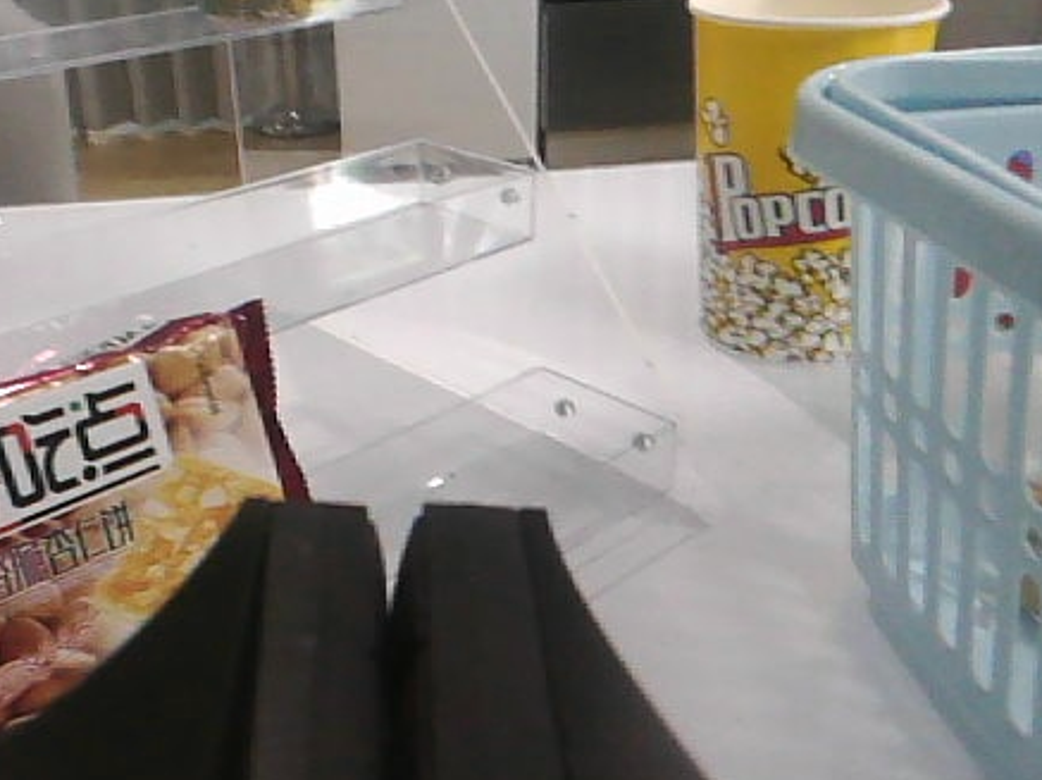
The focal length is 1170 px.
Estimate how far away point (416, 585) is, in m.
0.10
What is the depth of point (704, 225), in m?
0.62
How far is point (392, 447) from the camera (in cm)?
55.2
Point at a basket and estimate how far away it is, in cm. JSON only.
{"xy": [995, 172], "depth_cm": 28.6}
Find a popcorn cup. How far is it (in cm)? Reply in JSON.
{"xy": [771, 220], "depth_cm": 57.8}
